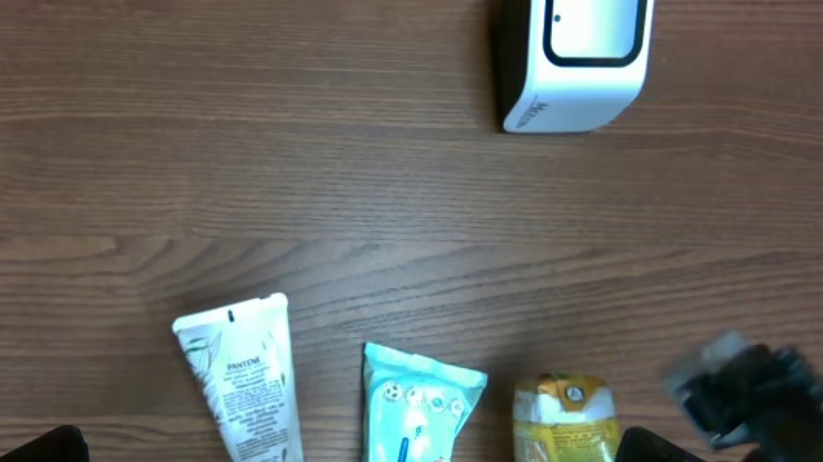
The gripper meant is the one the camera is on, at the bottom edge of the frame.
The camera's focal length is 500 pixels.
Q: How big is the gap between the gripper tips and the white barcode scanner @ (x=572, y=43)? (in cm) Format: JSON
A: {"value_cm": 34.5}
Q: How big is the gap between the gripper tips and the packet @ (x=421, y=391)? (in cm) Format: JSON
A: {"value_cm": 25.6}
